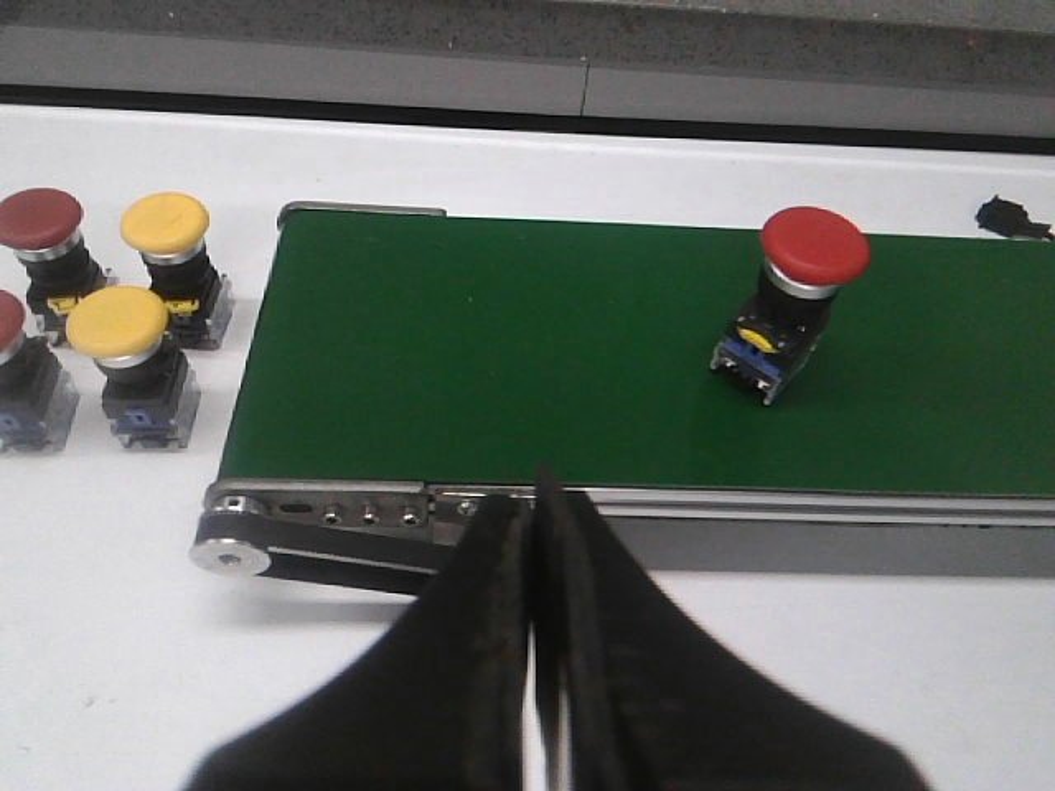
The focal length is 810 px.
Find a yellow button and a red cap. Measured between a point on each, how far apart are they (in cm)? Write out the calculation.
Yellow button: at (162, 223), depth ≈ 37.5 cm
Red cap: at (815, 246), depth ≈ 30.3 cm
Difference in the image plane ≈ 27.5 cm
Depth difference = 37.5 − 30.3 = 7.2 cm
Total distance = √(difference in the image plane² + depth difference²) = √(27.5² + 7.2²) = 28.4 cm
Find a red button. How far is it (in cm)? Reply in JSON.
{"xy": [12, 313], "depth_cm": 33.8}
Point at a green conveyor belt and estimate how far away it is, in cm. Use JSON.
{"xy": [434, 350], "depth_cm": 34.6}
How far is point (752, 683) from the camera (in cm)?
6.5
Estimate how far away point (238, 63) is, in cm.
52.5
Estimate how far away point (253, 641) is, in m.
0.333
